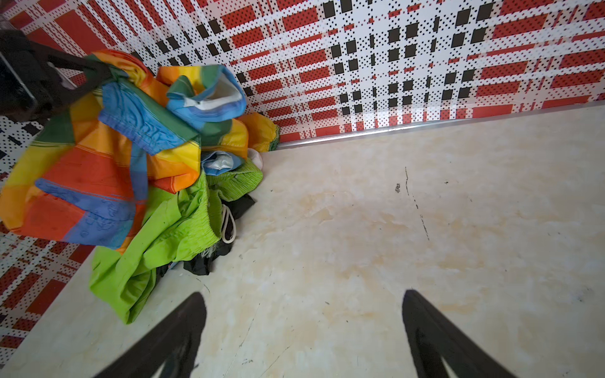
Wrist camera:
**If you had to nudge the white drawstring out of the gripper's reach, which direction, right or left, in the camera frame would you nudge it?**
left

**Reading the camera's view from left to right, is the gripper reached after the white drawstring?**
yes

